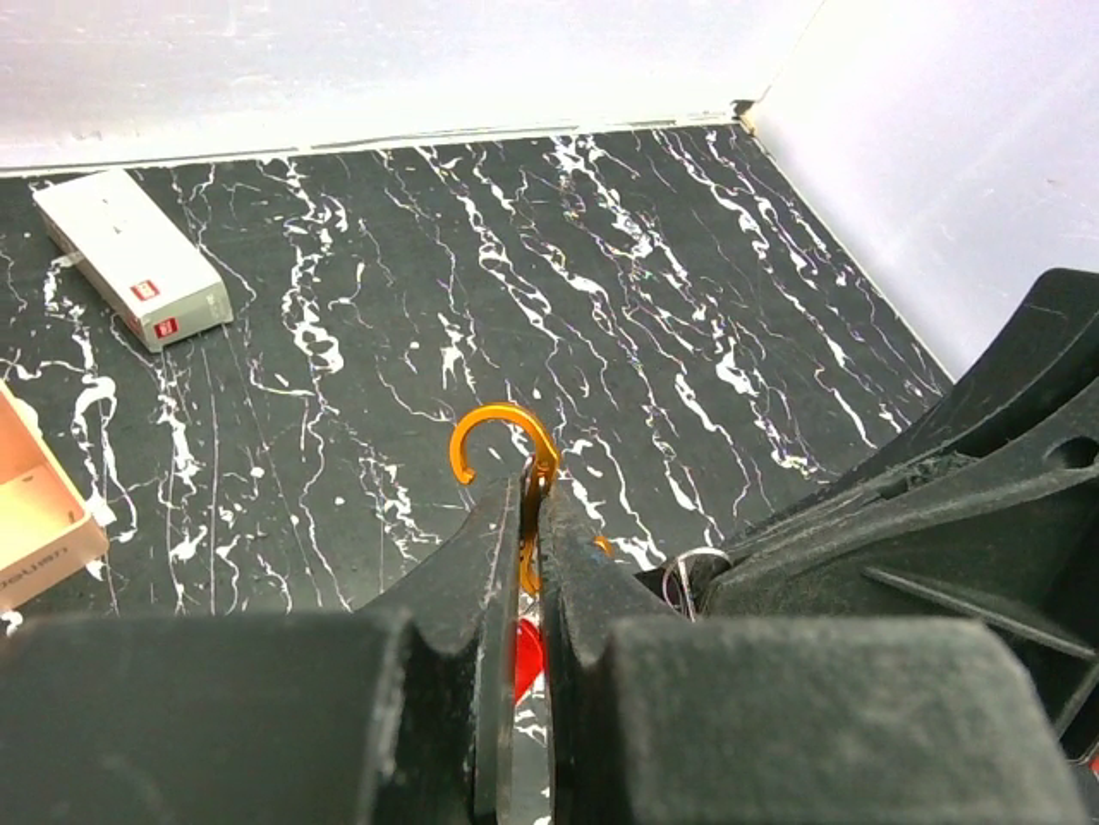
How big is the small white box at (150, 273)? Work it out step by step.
True size ≈ 12.0 cm
Opposite edges: (70, 180), (199, 330)
Apparent size = √((199 - 70)² + (330 - 180)²) = 198 px
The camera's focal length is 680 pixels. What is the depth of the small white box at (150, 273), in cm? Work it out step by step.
Distance = focal length · true size / apparent size = 680 · 12.0 / 198 = 41.2 cm
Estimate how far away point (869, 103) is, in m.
0.69
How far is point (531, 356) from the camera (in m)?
0.49
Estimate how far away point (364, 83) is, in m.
0.53
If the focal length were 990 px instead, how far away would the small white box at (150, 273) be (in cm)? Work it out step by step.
Distance = focal length · true size / apparent size = 990 · 12.0 / 198 = 60.0 cm
